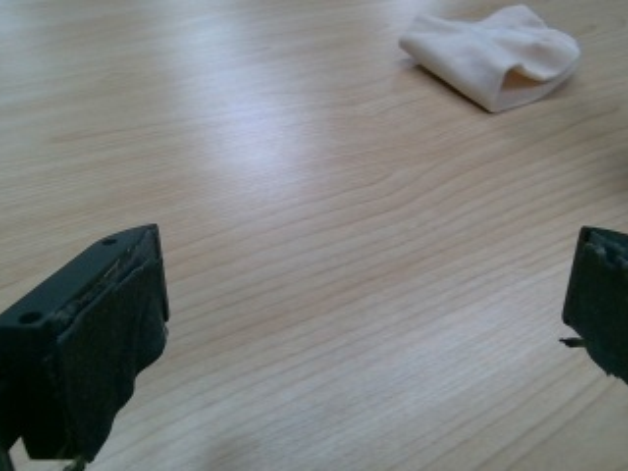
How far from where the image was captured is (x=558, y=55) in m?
0.247

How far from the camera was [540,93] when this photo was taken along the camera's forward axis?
251 mm

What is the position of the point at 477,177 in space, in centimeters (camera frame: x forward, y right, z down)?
(20.5, 7.9, -2.8)

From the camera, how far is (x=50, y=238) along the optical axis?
0.177 metres

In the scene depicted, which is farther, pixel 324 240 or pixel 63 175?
pixel 63 175

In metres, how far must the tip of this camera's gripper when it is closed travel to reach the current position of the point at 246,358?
0.055

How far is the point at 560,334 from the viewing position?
0.484ft

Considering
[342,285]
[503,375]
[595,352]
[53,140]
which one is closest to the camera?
[595,352]

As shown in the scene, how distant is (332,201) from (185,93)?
0.412ft

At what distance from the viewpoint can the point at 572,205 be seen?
0.629 ft

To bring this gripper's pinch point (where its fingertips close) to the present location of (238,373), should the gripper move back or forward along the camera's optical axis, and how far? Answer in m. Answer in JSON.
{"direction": "forward", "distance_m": 0.025}

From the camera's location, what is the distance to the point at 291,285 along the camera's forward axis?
16.1 cm

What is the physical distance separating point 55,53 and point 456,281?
0.294m

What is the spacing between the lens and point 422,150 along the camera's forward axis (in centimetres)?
21.9

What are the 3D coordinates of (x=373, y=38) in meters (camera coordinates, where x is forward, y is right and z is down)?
(0.308, 0.044, -0.143)

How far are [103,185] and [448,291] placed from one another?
160mm

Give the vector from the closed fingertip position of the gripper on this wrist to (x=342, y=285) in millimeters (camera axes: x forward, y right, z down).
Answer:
(48, -1, 11)

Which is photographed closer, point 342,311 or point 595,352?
point 595,352

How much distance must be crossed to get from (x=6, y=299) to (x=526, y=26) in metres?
0.321

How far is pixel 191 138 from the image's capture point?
0.224m

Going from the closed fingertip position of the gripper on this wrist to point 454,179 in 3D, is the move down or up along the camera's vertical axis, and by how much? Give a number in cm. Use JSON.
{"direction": "up", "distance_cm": 3.4}

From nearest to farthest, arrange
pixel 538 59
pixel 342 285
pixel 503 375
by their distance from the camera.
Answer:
pixel 503 375
pixel 342 285
pixel 538 59

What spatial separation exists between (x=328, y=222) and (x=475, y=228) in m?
0.063

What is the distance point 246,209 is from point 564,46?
0.214 metres

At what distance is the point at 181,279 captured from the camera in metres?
0.163

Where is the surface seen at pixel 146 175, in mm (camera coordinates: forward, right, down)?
(204, -80, -28)

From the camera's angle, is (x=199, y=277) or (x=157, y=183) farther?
(x=157, y=183)
